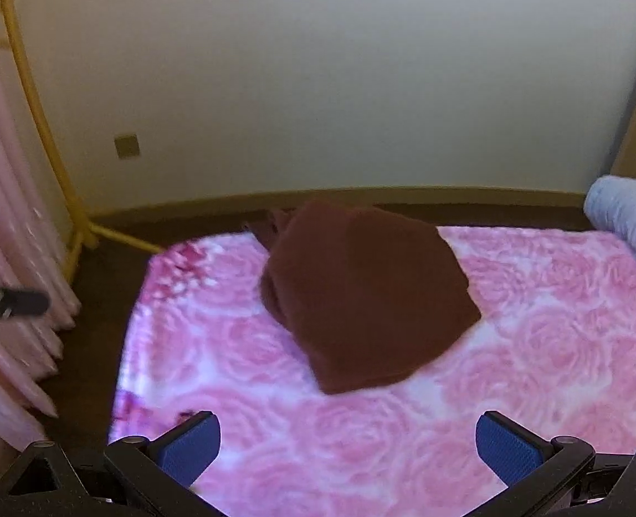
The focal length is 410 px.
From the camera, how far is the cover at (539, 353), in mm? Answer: 450 mm
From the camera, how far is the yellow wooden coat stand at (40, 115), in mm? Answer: 889 mm
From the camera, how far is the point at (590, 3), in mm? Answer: 985 mm
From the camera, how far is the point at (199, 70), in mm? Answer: 1151 mm
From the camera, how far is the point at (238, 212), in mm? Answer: 1485 mm
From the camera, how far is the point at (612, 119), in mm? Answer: 1289 mm
